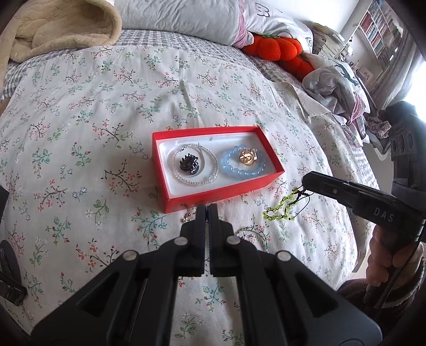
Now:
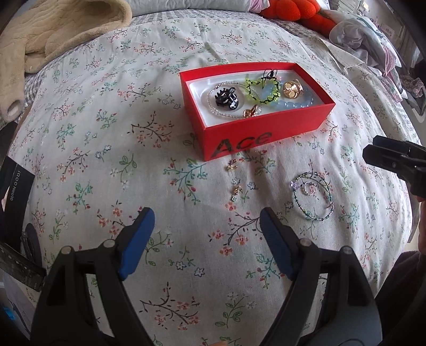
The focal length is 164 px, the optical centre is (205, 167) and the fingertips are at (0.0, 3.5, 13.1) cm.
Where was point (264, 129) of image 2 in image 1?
[216, 195]
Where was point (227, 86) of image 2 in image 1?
[192, 148]
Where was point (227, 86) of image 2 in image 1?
[191, 149]
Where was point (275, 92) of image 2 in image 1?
[232, 160]
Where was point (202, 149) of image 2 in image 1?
[163, 206]
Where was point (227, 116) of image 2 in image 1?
[187, 182]
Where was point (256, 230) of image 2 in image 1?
[203, 269]
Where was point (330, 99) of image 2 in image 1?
[280, 166]
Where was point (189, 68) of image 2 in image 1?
[161, 115]
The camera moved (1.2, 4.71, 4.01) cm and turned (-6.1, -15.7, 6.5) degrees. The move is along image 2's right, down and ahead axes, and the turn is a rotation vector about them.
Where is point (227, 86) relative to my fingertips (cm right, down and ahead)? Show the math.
Match in image 1: (192, 148)
Lens distortion: too large to triangulate
Depth ≈ 18.1 cm
Right of the camera ≈ 2.7 cm
Down from the camera ≈ -9.9 cm
From the fingertips = (right, down, depth) - fingertips = (2.7, -9.9, 18.1) - (0.0, 3.5, 13.1) = (2.7, -13.4, 5.0) cm
Is that point where the fingertips would close? no
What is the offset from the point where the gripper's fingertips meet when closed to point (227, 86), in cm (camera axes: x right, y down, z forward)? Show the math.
Match in image 1: (191, 149)
Lens distortion: too large to triangulate
Depth ≈ 18.1 cm
Right of the camera ≈ 2.6 cm
Down from the camera ≈ -9.9 cm
From the fingertips = (right, down, depth) - fingertips = (2.6, -9.9, 18.1) - (0.0, 3.5, 13.1) = (2.6, -13.4, 5.0) cm
Is that point where the fingertips would close? no
